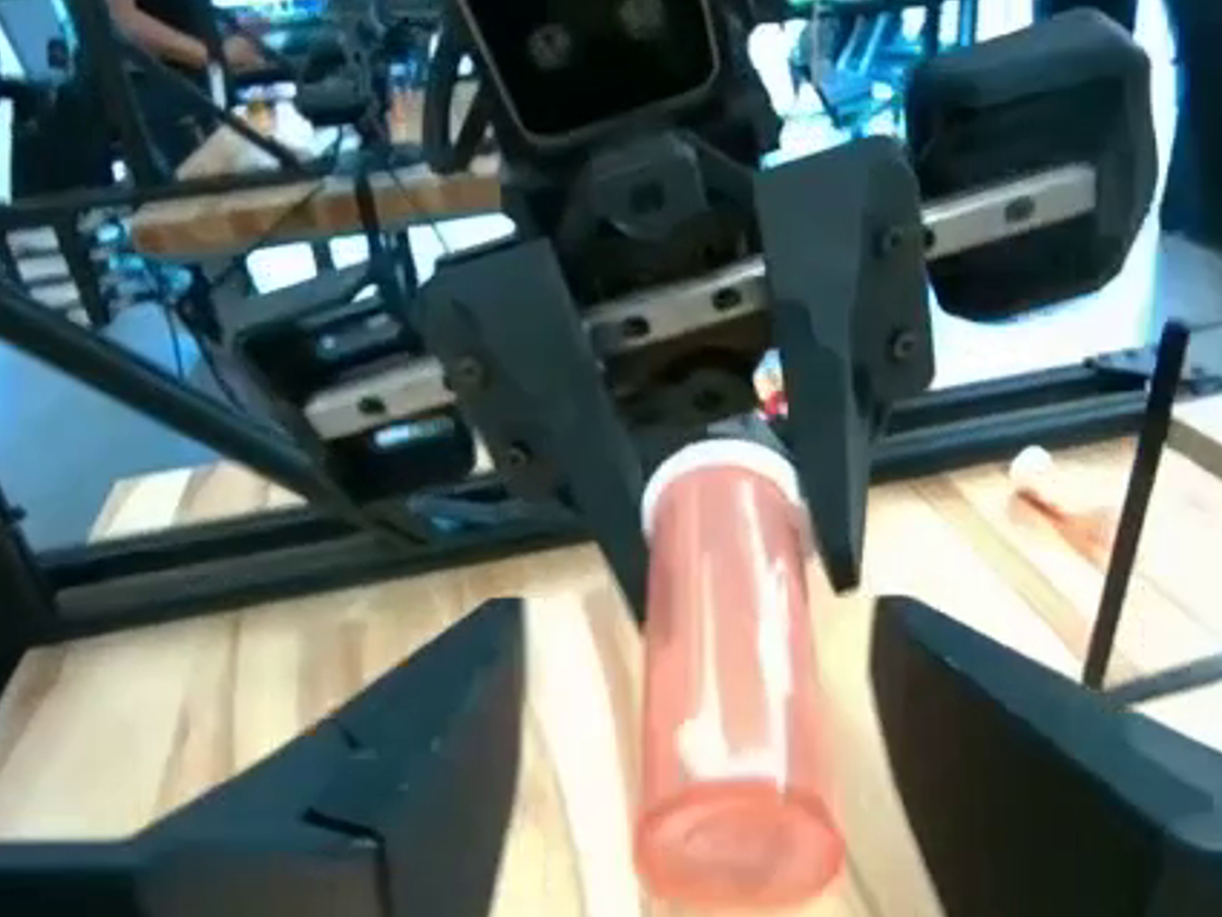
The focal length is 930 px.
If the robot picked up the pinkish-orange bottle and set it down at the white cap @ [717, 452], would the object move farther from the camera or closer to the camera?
Farther.
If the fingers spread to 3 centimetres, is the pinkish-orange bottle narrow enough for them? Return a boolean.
True
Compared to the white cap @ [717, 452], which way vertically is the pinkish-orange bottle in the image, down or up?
Down.
